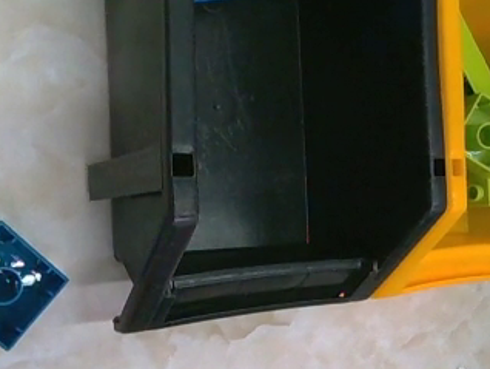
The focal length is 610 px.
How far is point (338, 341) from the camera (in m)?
0.31
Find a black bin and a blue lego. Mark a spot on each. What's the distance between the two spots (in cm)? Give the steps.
Black bin: at (273, 178), depth ≈ 28.8 cm
Blue lego: at (2, 283), depth ≈ 20.7 cm
Gap across the image ≈ 10.6 cm
Depth gap = 28.8 − 20.7 = 8.1 cm
Distance = √(gap across the image² + depth gap²) = √(10.6² + 8.1²) = 13.3 cm
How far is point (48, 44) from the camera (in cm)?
23.5
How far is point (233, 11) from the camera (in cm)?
27.8
